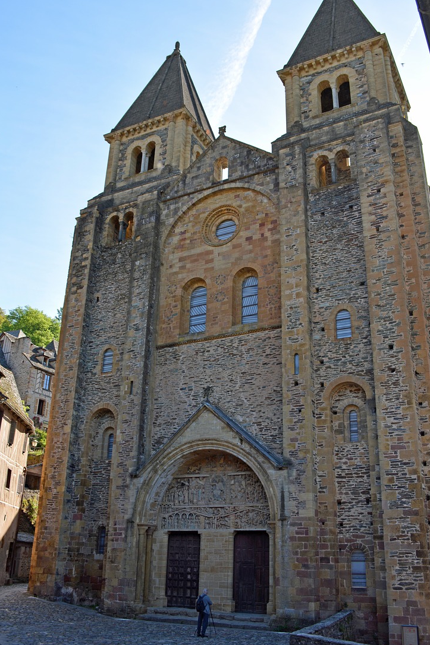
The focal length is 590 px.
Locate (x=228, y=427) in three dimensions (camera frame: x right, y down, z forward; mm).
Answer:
(427, 3290, 18488)

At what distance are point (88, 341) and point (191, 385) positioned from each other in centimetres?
540

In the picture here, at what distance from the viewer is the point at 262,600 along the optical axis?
56.0 feet

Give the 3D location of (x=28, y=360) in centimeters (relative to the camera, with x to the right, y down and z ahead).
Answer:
(-1360, 274, 4309)

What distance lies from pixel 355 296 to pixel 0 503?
1767cm

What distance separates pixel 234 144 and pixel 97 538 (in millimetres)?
15606

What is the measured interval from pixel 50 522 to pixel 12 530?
26.0ft

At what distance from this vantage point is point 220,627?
16.4 metres

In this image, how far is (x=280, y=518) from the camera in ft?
54.2

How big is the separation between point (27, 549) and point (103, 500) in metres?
11.7

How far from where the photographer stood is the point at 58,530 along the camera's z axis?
800 inches

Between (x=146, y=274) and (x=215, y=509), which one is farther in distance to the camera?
(x=146, y=274)

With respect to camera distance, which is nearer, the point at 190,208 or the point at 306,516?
the point at 306,516

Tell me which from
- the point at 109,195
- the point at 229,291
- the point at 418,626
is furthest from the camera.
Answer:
the point at 109,195

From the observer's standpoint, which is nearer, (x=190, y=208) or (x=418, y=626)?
(x=418, y=626)

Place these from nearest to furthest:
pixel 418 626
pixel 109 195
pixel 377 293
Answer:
1. pixel 418 626
2. pixel 377 293
3. pixel 109 195

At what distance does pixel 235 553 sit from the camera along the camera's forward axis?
710 inches

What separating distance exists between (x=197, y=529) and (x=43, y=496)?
6.12m

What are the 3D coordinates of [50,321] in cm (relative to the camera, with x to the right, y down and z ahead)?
(-1649, -10, 5918)

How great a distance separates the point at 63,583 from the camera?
19.9 m

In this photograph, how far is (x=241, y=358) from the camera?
65.0 feet

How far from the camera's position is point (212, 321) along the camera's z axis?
69.5 feet

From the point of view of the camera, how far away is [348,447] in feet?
55.7
